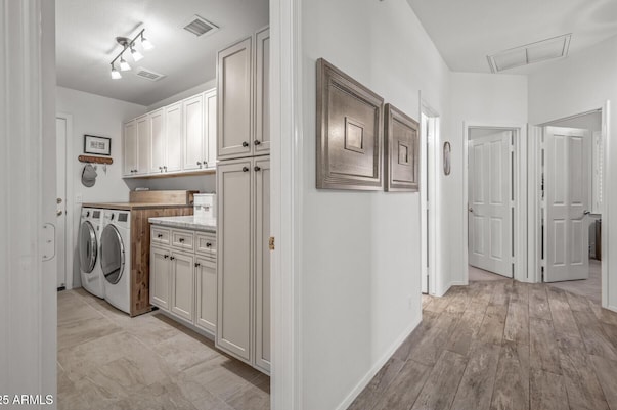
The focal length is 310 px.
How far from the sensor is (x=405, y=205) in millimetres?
2515

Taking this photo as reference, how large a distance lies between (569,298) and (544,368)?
1.95 meters

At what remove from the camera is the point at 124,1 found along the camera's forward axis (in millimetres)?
2200

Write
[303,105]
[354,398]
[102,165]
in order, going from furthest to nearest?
[102,165], [354,398], [303,105]

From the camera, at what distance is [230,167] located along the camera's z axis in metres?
2.05

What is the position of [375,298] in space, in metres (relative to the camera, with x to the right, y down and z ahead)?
(0.42, 0.59, 1.99)

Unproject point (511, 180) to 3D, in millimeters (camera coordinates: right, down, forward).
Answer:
(2731, -333, 4180)

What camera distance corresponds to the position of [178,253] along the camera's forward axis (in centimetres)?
270

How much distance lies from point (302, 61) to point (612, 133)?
3.59 metres

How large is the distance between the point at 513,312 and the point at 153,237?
354 cm

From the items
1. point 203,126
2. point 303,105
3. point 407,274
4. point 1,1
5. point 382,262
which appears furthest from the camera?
point 203,126

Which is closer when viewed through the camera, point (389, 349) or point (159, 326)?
point (389, 349)

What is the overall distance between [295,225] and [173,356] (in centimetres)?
166

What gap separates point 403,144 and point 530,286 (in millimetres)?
2914

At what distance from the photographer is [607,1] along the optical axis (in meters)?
2.53

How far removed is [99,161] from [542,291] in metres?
5.82

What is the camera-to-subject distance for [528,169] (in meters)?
4.00

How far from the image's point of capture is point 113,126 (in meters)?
4.34

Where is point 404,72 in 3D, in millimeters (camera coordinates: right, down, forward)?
(774, -1070, 2483)

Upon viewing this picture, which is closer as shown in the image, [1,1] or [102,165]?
[1,1]

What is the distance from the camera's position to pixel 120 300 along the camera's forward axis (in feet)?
10.1

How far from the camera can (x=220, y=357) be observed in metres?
2.25

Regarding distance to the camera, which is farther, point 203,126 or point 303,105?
point 203,126
